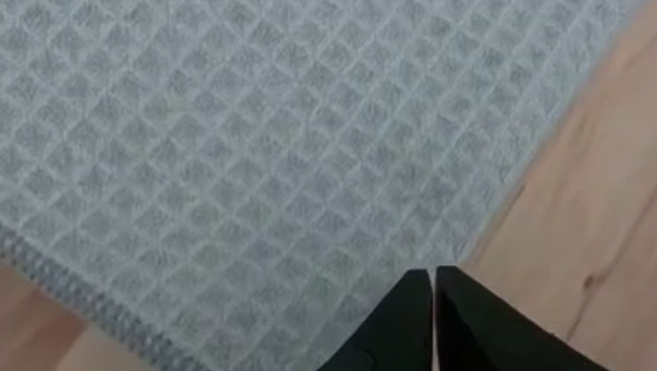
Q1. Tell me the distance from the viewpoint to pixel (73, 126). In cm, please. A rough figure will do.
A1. 13

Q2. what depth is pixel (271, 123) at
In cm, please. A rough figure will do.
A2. 13

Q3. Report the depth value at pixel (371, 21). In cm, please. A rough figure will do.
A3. 14

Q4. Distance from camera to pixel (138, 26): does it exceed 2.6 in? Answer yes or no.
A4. yes

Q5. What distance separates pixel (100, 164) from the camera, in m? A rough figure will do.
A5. 0.13

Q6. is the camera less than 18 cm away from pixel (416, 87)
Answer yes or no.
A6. yes

